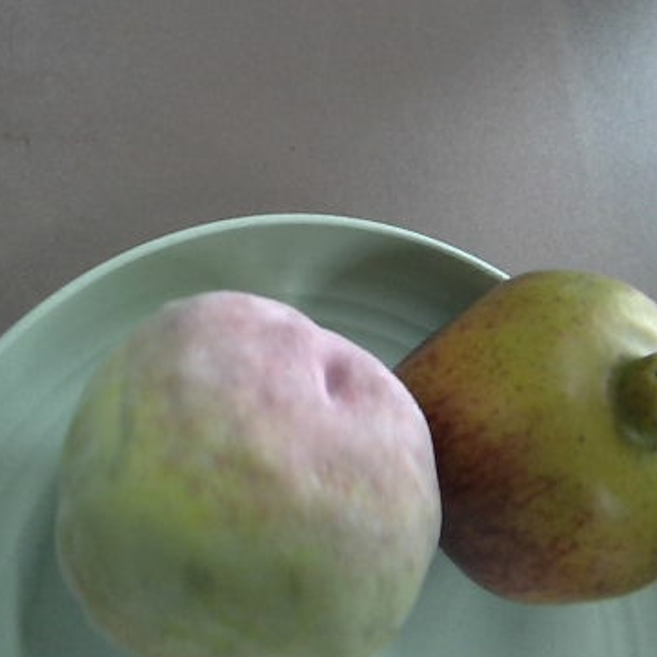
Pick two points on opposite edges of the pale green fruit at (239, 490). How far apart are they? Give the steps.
Physical size ≈ 7.2 cm
Edges: (76, 418), (425, 573)
Apparent size = √((425 − 76)² + (573 − 418)²) = 382 px
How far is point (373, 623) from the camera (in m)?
0.149
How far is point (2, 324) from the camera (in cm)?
21.5
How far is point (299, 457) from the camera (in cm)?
14.7
